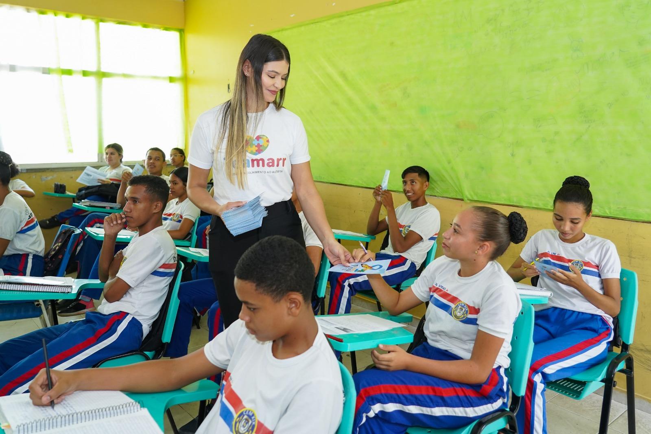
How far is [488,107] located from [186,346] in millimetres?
2287

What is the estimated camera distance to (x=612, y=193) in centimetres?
271

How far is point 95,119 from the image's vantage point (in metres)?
6.20

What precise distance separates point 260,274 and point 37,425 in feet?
1.69

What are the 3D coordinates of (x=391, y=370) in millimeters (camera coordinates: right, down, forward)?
(188, 435, 1451)

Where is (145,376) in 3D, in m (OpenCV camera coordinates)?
(-0.44, 0.39, 1.25)

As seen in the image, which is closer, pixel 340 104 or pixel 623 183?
pixel 623 183

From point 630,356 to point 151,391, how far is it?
6.02ft

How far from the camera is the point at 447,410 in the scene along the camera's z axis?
1440 mm

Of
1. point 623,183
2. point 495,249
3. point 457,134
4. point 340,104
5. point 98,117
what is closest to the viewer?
point 495,249

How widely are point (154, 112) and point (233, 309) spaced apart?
549 centimetres

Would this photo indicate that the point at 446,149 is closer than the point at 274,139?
No

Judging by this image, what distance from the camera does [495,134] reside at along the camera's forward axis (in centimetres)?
321

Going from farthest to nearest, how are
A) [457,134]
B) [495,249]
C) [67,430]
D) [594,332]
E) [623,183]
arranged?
[457,134]
[623,183]
[594,332]
[495,249]
[67,430]

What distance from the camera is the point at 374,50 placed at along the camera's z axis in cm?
400

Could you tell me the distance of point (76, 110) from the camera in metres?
6.05

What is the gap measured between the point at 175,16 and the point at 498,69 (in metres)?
4.92

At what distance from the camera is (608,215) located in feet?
9.00

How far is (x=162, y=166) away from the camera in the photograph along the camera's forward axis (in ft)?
18.3

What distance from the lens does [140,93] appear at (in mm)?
6516

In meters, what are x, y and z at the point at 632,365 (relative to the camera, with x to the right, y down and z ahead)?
(1.24, 0.60, 2.07)

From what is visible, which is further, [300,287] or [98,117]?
[98,117]

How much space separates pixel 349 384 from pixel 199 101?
598 cm
